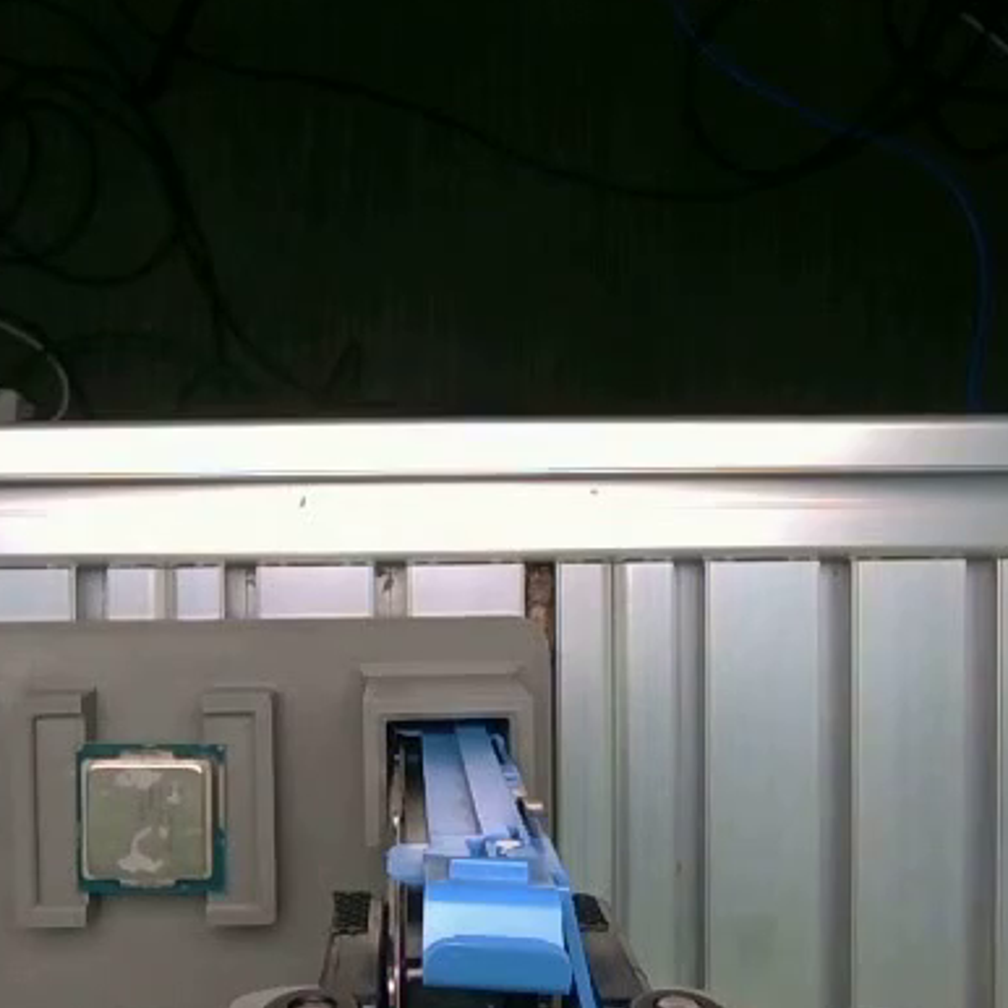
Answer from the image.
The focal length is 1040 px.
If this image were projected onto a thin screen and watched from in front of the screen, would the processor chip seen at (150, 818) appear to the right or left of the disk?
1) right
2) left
2
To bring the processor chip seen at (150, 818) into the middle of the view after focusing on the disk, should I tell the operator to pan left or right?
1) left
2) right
1
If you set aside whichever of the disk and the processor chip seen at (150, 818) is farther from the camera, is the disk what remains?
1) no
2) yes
2
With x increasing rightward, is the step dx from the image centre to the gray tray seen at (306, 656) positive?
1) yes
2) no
2
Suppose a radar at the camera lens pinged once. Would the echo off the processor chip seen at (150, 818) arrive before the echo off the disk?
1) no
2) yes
1
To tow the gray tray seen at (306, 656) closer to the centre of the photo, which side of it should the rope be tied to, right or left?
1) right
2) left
1
